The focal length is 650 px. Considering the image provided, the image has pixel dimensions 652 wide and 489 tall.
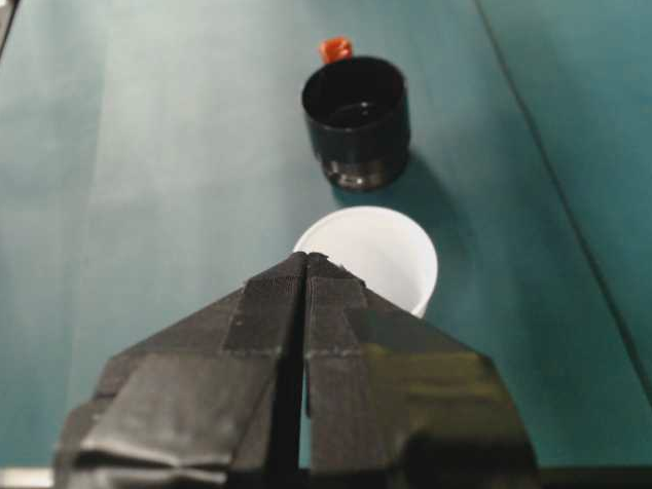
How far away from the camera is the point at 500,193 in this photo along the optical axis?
44.1cm

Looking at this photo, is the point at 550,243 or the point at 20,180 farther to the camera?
the point at 20,180

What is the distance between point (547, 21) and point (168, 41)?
1.153 ft

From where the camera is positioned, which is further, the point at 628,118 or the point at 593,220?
the point at 628,118

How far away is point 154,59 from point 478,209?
0.356 m

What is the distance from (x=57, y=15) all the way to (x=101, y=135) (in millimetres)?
230

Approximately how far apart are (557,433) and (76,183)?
1.341 ft

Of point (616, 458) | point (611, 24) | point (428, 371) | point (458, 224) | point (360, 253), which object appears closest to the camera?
point (428, 371)

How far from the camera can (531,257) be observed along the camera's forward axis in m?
0.404

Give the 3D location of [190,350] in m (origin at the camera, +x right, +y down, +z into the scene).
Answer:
(-0.015, 0.012, 0.072)

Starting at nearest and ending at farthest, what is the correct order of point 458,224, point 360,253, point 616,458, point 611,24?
point 616,458
point 360,253
point 458,224
point 611,24

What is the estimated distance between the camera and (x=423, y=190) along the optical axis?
45.5 cm

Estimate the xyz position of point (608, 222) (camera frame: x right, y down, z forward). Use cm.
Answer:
(18.2, -1.5, 41.0)

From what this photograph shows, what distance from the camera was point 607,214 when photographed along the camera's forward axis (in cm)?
41.5

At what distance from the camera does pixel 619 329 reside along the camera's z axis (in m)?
0.365

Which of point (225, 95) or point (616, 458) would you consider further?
point (225, 95)

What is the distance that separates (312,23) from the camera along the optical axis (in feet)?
1.989

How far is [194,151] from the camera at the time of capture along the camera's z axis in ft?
1.724

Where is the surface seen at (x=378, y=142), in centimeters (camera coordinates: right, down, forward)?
(3.4, -6.6, 42.1)

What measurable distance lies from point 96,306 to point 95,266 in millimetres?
37

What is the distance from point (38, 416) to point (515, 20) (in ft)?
1.587

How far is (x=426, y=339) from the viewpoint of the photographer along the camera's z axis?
0.074 m

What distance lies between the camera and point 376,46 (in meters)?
0.567
